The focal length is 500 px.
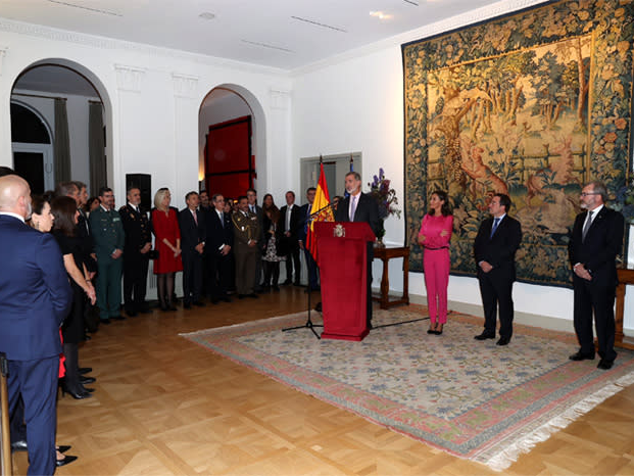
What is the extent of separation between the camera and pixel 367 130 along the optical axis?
25.7 ft

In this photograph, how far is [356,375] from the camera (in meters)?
4.25

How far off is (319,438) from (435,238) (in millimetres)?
2917

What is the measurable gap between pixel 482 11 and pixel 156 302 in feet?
19.6

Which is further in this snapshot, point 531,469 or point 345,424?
point 345,424

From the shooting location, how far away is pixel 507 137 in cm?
605

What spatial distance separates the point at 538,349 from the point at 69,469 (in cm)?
417

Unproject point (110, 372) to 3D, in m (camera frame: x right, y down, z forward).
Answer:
(-1.82, 1.18, 4.37)

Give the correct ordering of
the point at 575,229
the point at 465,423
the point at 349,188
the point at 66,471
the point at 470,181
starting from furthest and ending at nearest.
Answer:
the point at 470,181 → the point at 349,188 → the point at 575,229 → the point at 465,423 → the point at 66,471

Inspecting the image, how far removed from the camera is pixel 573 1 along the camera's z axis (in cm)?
545

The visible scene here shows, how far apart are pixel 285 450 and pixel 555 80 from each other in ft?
16.2

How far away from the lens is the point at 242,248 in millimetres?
7755

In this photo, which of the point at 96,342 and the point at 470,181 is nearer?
the point at 96,342

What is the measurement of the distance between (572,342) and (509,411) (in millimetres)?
2082

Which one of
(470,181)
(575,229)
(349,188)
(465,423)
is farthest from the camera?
(470,181)

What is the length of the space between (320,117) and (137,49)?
3.12 metres

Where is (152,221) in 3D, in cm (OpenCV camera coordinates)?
(-231, -24, 699)

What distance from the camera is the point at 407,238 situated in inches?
288

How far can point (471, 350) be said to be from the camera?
194 inches

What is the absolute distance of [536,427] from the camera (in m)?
3.26

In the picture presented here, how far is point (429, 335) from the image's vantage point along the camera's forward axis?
18.1 ft

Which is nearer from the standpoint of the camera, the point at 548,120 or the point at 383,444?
the point at 383,444

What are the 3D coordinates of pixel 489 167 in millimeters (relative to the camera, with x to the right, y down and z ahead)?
(2149, -884, 6244)
